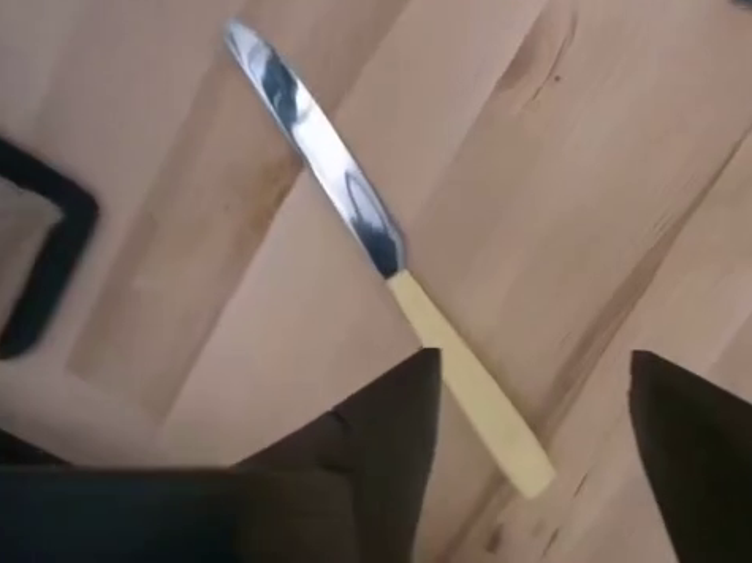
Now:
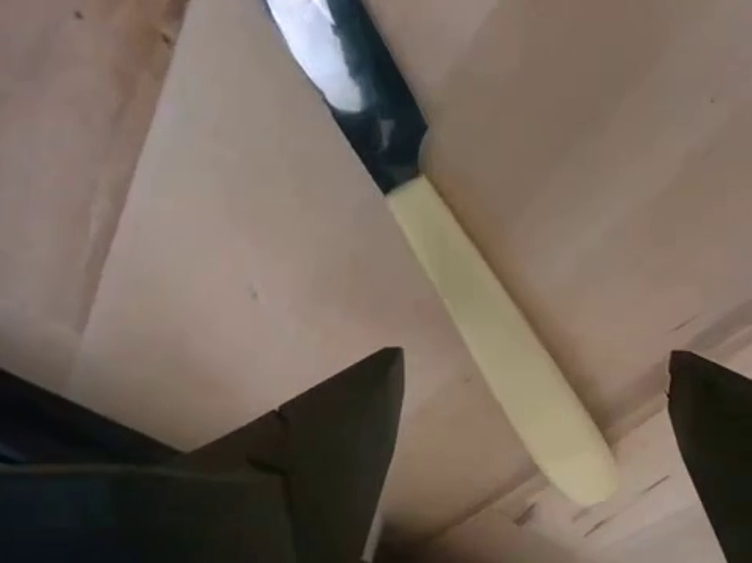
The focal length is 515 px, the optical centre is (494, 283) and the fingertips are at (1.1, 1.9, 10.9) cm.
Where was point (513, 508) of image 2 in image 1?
[484, 535]
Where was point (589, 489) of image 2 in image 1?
[535, 475]
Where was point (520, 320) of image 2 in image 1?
[469, 353]
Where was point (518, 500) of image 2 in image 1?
[490, 521]
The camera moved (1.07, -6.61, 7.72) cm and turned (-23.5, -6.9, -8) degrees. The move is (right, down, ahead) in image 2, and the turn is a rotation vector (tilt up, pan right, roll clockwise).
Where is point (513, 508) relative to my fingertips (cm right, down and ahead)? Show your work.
Same point in image 1: (484, 535)
Lens distortion: small
Corrected for the turn = (484, 535) rotated by (23.5, 6.9, 8) degrees = (527, 308)
Parallax in y = 308 − 508 = -200 px
Pixels from centre = 308 − 283 = 25 px
Depth = (focal length × move down − pixels from centre × move ahead) ÷ parallax = (515 × (-6.61) − 25 × 7.72) ÷ (-200) = (-3404.15 − 193) ÷ (-200) = -3597.15 ÷ (-200) = 18.0 cm
Right of the camera = (x − centre x) × depth ÷ focal length = (513 − 494) × 18.0 ÷ 515 = 0.7 cm
Down from the camera = (y − centre y) × depth ÷ focal length = (508 − 283) × 18.0 ÷ 515 = 7.9 cm
Offset = (right, down, depth) − fingertips = (0.7, 7.9, 18.0) − (1.1, 1.9, 10.9) = (-0.4, 6.0, 7.1) cm
Is that point where the fingertips would close? no
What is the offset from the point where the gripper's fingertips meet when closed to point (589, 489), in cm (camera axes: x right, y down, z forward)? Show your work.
Same point in image 1: (535, 475)
Lens distortion: small
Corrected for the turn = (535, 475) rotated by (23.5, 6.9, 8) degrees = (583, 265)
Parallax in y = 265 − 489 = -224 px
Pixels from centre = 265 − 283 = -18 px
Depth = (focal length × move down − pixels from centre × move ahead) ÷ parallax = (515 × (-6.61) − (-18) × 7.72) ÷ (-224) = (-3404.15 − (-138.96)) ÷ (-224) = -3265.19 ÷ (-224) = 14.6 cm
Right of the camera = (x − centre x) × depth ÷ focal length = (589 − 494) × 14.6 ÷ 515 = 2.7 cm
Down from the camera = (y − centre y) × depth ÷ focal length = (489 − 283) × 14.6 ÷ 515 = 5.8 cm
Offset = (right, down, depth) − fingertips = (2.7, 5.8, 14.6) − (1.1, 1.9, 10.9) = (1.6, 3.9, 3.7) cm
Is that point where the fingertips would close? no
